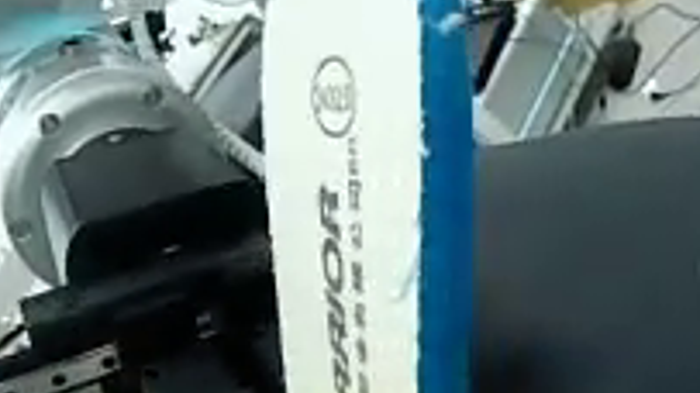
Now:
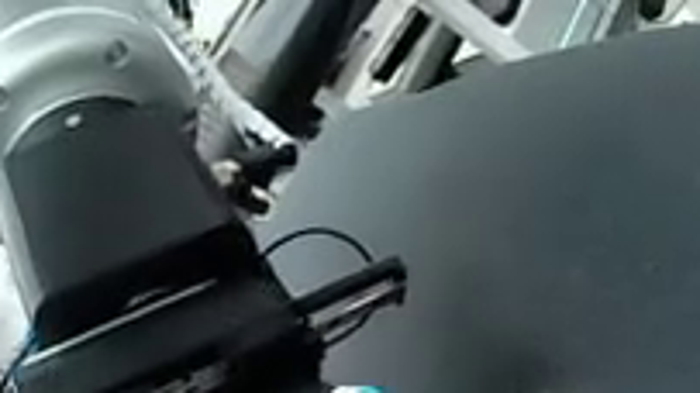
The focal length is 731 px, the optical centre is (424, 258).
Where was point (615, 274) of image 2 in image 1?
[613, 362]
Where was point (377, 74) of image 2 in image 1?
hidden
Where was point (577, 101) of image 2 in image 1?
[570, 188]
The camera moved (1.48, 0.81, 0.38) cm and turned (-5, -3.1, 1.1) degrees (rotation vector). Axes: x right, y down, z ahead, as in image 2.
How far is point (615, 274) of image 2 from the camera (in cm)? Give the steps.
Same point in image 1: (613, 362)
Lens distortion: small
Corrected for the turn = (613, 362) rotated by (5, 3.1, -1.1) degrees = (655, 295)
Shift in x = 655 − 615 = 40 px
Pixels from centre = 655 − 424 = 231 px
Depth = (focal length × move right − pixels from centre × move ahead) ÷ shift = (731 × 1.48 − 231 × 0.38) ÷ 40 = (1081.88 − 87.78) ÷ 40 = 994.1 ÷ 40 = 24.9 cm
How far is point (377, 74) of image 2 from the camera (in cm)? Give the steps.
Same point in image 1: hidden, so can't triangulate
Estimated depth ≈ 223.2 cm
